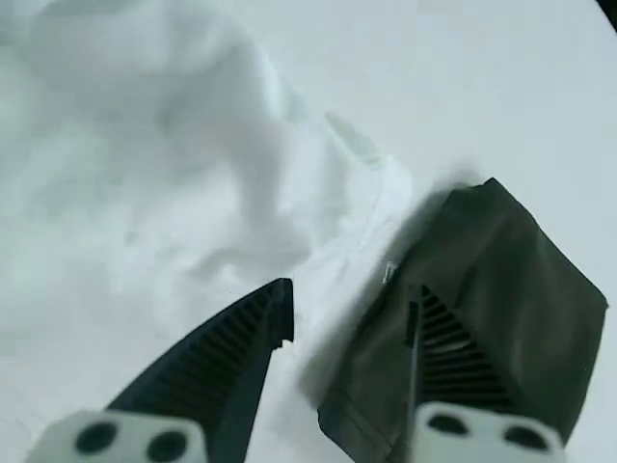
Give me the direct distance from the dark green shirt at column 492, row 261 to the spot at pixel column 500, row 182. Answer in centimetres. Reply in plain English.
approx 5.7 centimetres
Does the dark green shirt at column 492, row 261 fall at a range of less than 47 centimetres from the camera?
Yes
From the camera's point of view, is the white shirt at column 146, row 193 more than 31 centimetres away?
No
